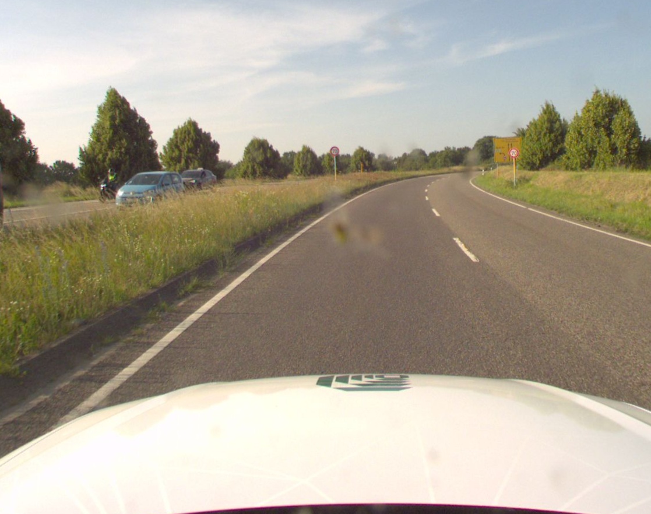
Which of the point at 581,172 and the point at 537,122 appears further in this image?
the point at 537,122

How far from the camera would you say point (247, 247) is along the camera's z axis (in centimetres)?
1108

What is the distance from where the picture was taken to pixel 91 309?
5806 mm

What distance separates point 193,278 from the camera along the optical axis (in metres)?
7.78

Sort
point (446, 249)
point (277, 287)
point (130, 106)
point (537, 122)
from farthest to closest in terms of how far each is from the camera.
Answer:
1. point (130, 106)
2. point (537, 122)
3. point (446, 249)
4. point (277, 287)

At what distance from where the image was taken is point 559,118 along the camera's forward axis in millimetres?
44774

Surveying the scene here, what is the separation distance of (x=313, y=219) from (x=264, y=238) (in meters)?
5.31

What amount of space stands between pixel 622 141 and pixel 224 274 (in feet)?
90.9

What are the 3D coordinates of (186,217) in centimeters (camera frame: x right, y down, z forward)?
(-280, -82, 1164)

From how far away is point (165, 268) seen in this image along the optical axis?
7654mm

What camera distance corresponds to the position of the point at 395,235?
1311cm

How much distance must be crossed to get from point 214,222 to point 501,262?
5.77 metres

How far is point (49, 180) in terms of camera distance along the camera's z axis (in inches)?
2116

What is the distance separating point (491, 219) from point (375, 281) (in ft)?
31.8

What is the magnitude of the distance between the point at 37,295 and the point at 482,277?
5.48m

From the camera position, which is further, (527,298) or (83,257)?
(83,257)

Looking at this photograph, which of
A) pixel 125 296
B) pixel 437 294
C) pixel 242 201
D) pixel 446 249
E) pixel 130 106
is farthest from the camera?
pixel 130 106

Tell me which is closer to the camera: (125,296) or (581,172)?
(125,296)

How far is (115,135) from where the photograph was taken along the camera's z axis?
51.9m

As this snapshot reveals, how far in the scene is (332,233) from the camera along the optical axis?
532 inches

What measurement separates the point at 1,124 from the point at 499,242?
1453 inches

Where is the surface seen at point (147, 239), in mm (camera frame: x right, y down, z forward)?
(-2887, -318, 9431)

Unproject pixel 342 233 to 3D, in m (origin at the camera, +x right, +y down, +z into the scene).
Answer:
(0.43, -0.58, 13.69)
